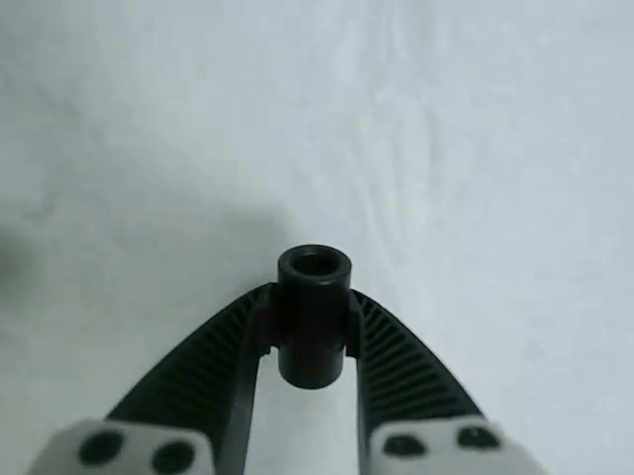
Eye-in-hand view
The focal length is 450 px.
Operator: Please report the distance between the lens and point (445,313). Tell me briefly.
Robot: Roughly 15 centimetres from the viewpoint.
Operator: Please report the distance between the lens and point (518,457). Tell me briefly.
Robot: Roughly 7 centimetres from the viewpoint.
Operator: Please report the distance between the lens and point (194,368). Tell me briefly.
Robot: Roughly 10 centimetres from the viewpoint.
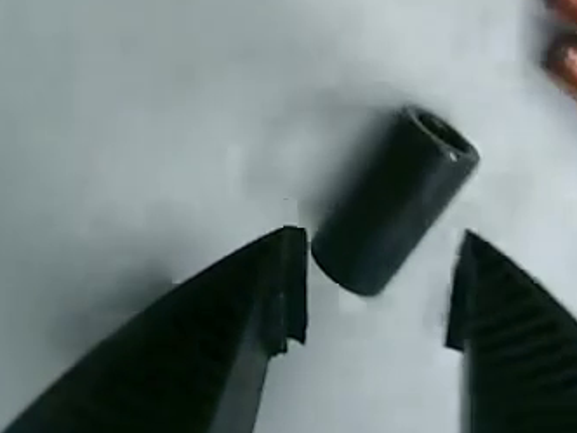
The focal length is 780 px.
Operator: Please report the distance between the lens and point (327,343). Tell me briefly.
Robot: Roughly 17 centimetres from the viewpoint.
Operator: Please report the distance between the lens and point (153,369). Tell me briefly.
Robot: Roughly 10 centimetres from the viewpoint.
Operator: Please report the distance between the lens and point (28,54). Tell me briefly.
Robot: Roughly 16 centimetres from the viewpoint.
